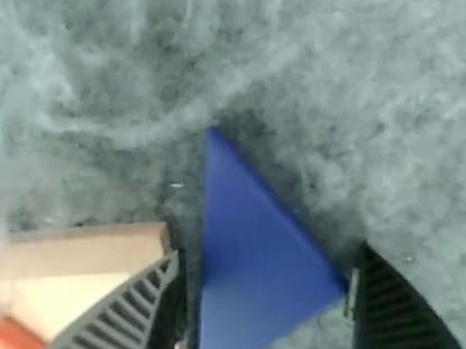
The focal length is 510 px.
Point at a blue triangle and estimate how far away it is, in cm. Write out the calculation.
Pixel: (253, 257)
Edge pixels: (204, 259), (331, 265)
Span in pixels = √((331 - 204)² + (265 - 259)²) = 127 px
Physical span ≈ 2.9 cm
Depth = focal length · physical span / span in pixels = 510 · 2.9 / 127 = 11.6 cm
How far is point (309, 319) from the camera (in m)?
0.12
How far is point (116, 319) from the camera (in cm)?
9.8
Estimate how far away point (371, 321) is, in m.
0.10
